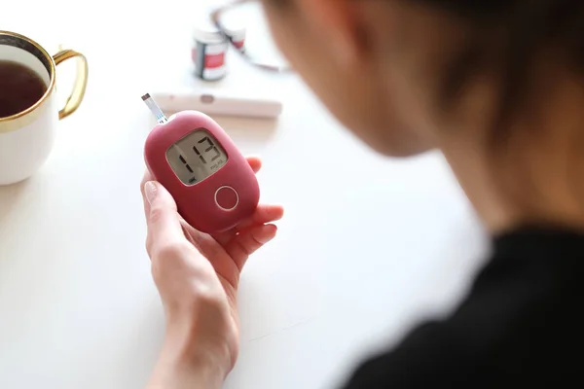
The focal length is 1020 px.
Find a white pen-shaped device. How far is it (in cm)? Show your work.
Position in the image: (218, 104)
Edges: (152, 96), (281, 109)
Size in the image = sqrt((281 - 152)^2 + (109 - 96)^2) = 130 px
True size: about 10.2 cm
Distance from the camera = focal length * true size / size in the image = 1020 * 10.2 / 130 = 80.0 cm
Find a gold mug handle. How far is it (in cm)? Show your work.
Position in the image: (78, 81)
Edges: (73, 112), (74, 51)
Size in the image = sqrt((74 - 73)^2 + (112 - 51)^2) = 61 px
True size: about 4.6 cm
Distance from the camera = focal length * true size / size in the image = 1020 * 4.6 / 61 = 76.9 cm
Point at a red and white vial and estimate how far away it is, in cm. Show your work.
Position in the image: (209, 53)
Edges: (205, 22), (212, 80)
Size in the image = sqrt((212 - 205)^2 + (80 - 22)^2) = 58 px
True size: about 4.6 cm
Distance from the camera = focal length * true size / size in the image = 1020 * 4.6 / 58 = 80.9 cm
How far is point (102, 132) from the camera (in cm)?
78.6
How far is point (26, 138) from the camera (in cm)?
70.9
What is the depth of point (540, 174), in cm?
52.9
